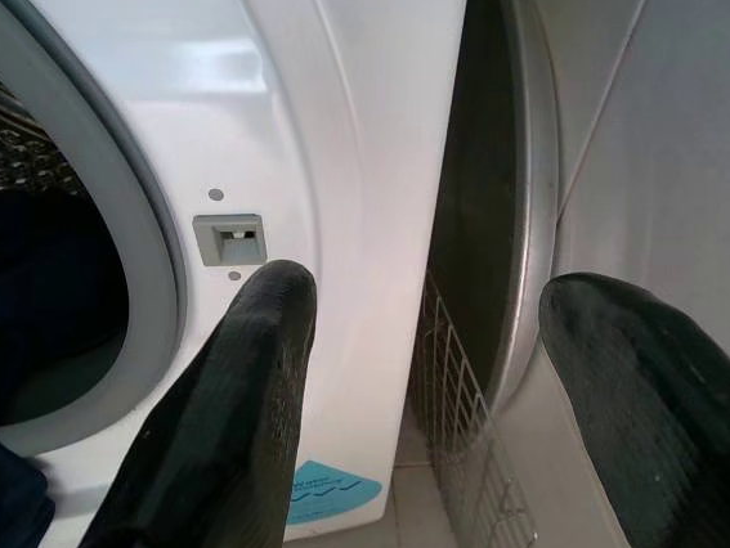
Compute the depth of the spot at (483, 399) in camera coordinates. Tell me briefly.
398 mm from the camera.

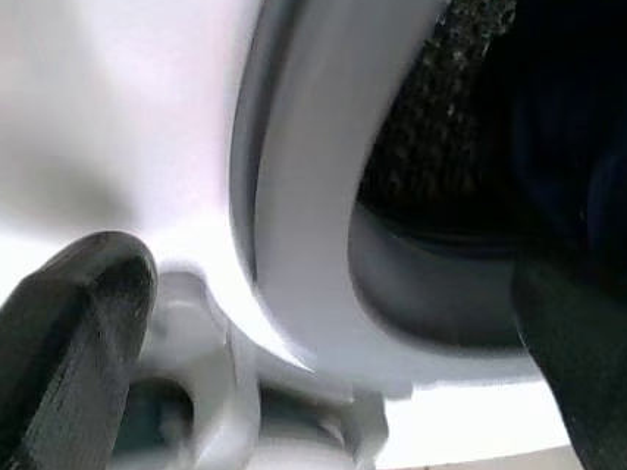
Compute the depth of the spot at (320, 69) in camera coordinates. Tell me briefly.
108 mm from the camera.

